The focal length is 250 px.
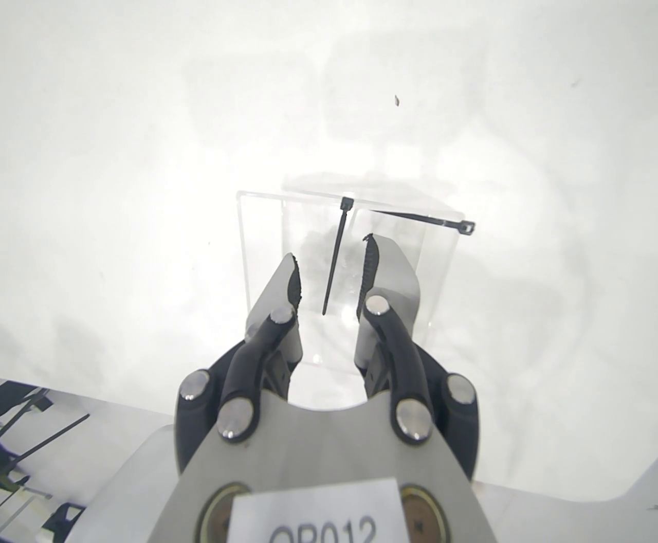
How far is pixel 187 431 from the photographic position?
62 millimetres

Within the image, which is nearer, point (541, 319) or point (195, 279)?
point (541, 319)

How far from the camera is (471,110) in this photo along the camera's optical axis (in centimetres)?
10.9

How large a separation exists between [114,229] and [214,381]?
180mm

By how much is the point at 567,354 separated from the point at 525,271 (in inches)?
2.68

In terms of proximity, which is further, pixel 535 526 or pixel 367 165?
pixel 535 526

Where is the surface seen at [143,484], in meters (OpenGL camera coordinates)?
(-0.313, -0.371, -0.372)

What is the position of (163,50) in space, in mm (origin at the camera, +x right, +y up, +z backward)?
(-90, 111, -121)

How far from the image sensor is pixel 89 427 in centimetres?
186.8

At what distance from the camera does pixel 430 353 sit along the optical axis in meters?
0.166

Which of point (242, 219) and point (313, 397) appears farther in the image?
point (313, 397)

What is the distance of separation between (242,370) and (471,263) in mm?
132

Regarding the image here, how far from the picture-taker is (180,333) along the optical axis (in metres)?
0.205

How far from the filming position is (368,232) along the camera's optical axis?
140mm

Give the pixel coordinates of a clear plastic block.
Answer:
(257, 247)

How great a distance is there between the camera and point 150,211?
0.162 metres

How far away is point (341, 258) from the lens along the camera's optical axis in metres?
0.150

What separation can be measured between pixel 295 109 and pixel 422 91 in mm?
63
